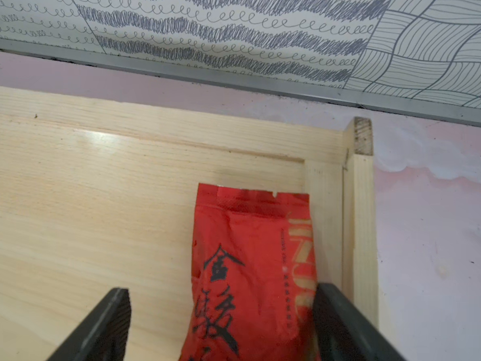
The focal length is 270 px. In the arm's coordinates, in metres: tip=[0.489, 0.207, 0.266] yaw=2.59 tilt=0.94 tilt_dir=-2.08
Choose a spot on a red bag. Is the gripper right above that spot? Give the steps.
Red bag: pixel (251, 343)
Spot straight below the gripper: (220, 300)
Offset right in the picture ≈ 0.010 m
Offset up in the picture ≈ -0.012 m
Picture right, in the arm's axes = (cos(yaw), sin(yaw)) = (cos(2.59), sin(2.59)) = (-0.852, 0.524)
Picture up, in the arm's axes = (-sin(yaw), cos(yaw)) = (-0.524, -0.852)
Move = offset right * picture right + offset up * picture up = 0.010 * (-0.852, 0.524) + (-0.012) * (-0.524, -0.852) = (-0.002, 0.015) m
Target = tip + move = (0.489, 0.207) + (-0.002, 0.015) = (0.487, 0.222) m
Length of the move = sqrt((-0.002)^2 + 0.015^2) = 0.015 m
Lined up (within 0.02 m)? 0.015 < 0.02, so yes
